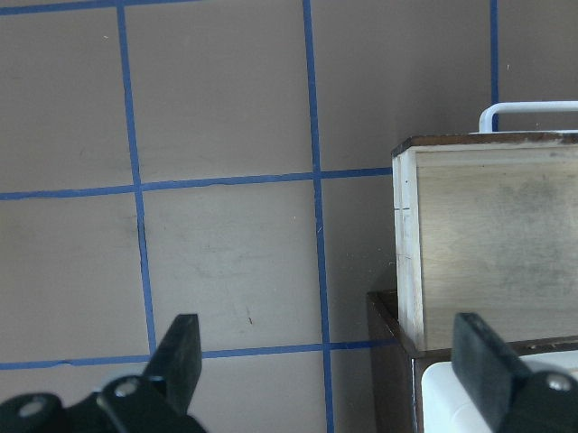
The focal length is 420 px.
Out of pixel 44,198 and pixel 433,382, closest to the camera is pixel 433,382.
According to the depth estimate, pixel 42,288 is 57.4 centimetres from the camera.
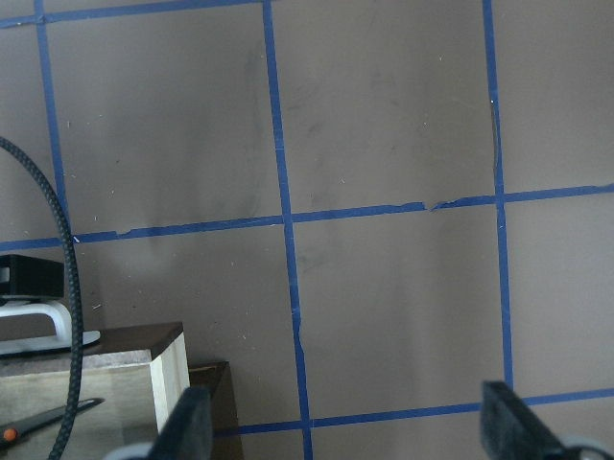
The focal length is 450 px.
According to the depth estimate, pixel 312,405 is 51.3 centimetres from the camera.
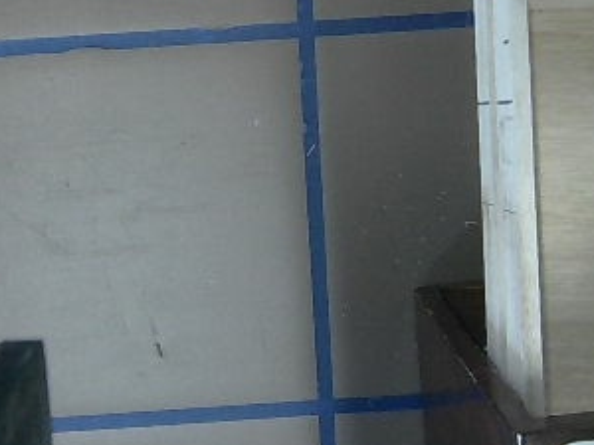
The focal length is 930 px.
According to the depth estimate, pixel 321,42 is 55.3 centimetres from the camera.
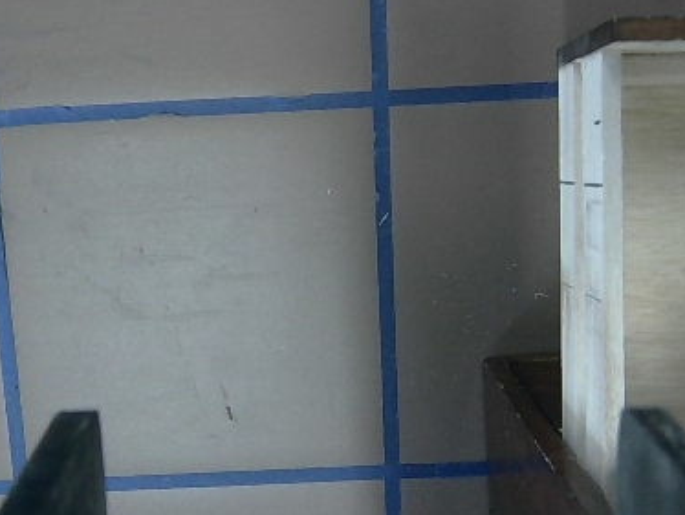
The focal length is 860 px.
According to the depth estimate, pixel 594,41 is 35.6 centimetres from the camera.
